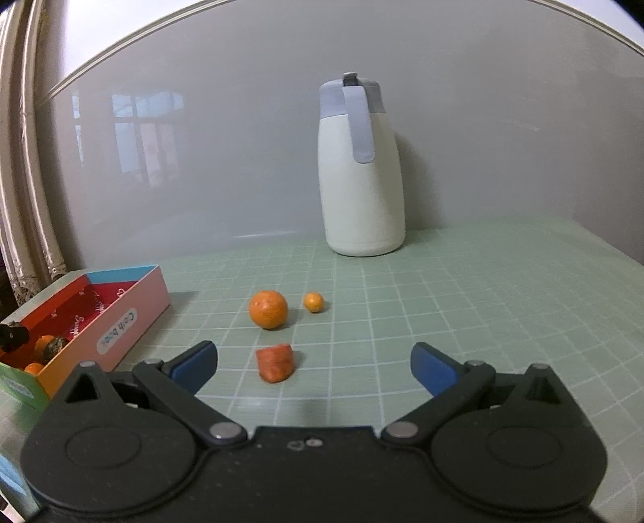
> If the orange-red chunk gets picked up only if it is not farther from the camera than the grey-blue lid, does the orange-red chunk get picked up?
A. yes
B. no
A
> If the arm drove the camera straight at either of the orange-red chunk or the grey-blue lid at the same speed, which would leave less time to stop before impact?
A. the grey-blue lid
B. the orange-red chunk
B
